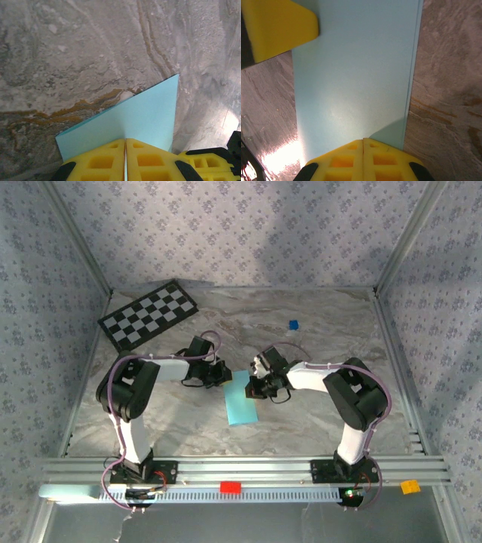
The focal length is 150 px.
| gap fingertips the paper located at (143, 117) | 2.3 cm |
